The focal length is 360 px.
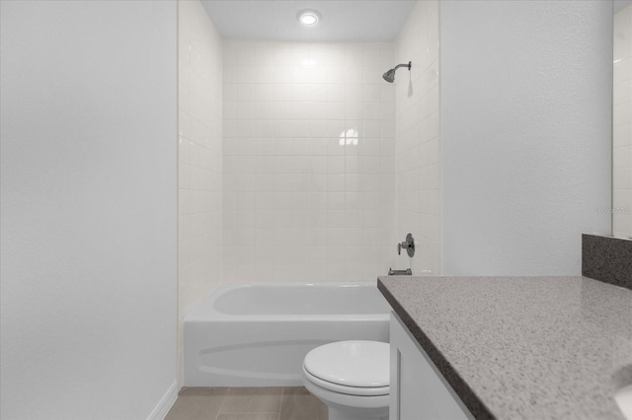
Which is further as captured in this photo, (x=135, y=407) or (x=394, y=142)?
(x=394, y=142)

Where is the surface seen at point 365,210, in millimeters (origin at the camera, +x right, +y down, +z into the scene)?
(412, 4, 2947)

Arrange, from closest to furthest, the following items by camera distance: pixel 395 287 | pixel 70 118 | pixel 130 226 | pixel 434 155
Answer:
1. pixel 395 287
2. pixel 70 118
3. pixel 130 226
4. pixel 434 155

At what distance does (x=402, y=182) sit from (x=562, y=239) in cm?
174

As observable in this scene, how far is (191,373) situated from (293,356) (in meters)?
0.60

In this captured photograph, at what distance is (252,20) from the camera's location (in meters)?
2.57

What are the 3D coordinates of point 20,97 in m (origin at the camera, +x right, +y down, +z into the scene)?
(-0.73, -0.28, 0.89)

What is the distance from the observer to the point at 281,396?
197 cm

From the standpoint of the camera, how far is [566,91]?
39.4 inches

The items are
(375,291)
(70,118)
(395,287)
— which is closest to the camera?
(395,287)

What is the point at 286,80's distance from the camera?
2.89 metres

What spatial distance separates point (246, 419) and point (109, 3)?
6.19ft

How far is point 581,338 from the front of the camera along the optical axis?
52 cm

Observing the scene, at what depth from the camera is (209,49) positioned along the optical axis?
2.55 m

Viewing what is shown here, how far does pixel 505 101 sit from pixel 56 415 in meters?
1.75

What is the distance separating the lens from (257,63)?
9.46 ft

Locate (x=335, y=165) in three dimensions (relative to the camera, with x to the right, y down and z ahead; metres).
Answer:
(0.16, -0.37, 2.93)

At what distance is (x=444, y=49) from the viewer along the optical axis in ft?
6.26

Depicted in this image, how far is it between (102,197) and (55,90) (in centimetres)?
37

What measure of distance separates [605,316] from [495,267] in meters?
0.74

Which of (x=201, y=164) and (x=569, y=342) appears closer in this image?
(x=569, y=342)

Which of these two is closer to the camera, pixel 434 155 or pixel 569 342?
pixel 569 342

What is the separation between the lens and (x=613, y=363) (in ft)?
1.44
